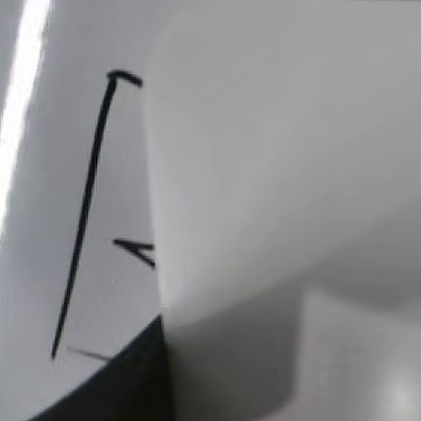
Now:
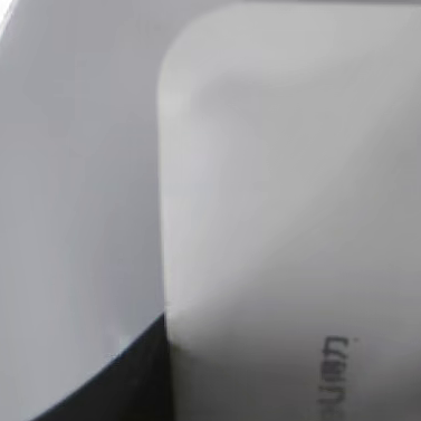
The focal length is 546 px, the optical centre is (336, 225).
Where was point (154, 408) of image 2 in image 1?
on the gripper
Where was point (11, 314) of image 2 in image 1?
out of view
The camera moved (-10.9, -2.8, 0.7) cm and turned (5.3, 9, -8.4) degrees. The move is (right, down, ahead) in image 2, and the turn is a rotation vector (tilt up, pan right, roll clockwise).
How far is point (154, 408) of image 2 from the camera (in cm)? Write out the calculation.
Same point in image 1: it moves with the camera, so can't triangulate
Depth ≈ 9.2 cm
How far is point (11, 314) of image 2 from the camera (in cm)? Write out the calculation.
Same point in image 1: out of view, so can't triangulate
Depth ≈ 13.6 cm
